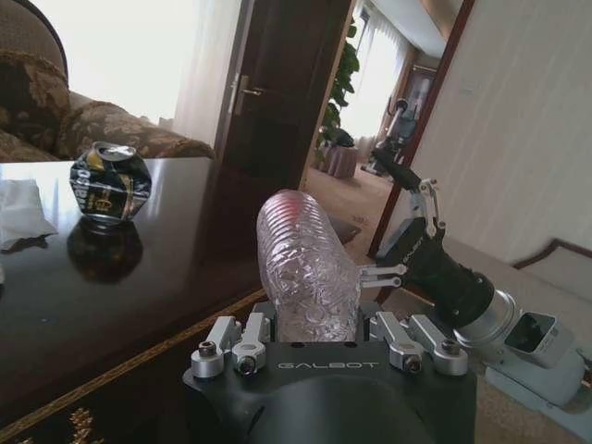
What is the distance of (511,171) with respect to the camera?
214.0 centimetres

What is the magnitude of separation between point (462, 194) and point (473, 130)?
395 millimetres

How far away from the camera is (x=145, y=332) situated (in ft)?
1.137

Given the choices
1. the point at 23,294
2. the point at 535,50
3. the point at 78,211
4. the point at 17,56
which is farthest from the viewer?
the point at 535,50

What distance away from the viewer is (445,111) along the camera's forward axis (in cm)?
228.1

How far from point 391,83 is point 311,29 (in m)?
3.406

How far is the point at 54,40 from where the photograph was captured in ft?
5.251

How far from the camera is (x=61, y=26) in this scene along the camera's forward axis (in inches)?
84.60

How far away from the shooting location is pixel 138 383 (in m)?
0.337

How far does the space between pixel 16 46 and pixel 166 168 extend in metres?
1.212

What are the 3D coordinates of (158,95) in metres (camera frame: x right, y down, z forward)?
(-1.098, -1.033, 2.890)

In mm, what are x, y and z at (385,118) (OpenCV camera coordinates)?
(1332, -1605, 5474)

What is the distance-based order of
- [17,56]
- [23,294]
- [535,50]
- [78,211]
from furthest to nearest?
[535,50], [17,56], [78,211], [23,294]

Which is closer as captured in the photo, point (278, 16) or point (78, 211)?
point (78, 211)

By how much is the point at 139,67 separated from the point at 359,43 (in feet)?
10.404

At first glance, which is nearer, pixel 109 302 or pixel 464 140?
pixel 109 302

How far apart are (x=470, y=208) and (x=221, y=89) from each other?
5.665ft

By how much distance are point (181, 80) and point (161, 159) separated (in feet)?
5.974

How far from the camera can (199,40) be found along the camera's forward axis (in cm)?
225.7

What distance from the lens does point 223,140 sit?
2.270 m

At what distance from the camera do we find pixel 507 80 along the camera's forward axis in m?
2.070

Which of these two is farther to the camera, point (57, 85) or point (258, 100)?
point (258, 100)

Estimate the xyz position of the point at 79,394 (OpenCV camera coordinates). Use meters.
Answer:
(-0.173, 0.135, 0.288)
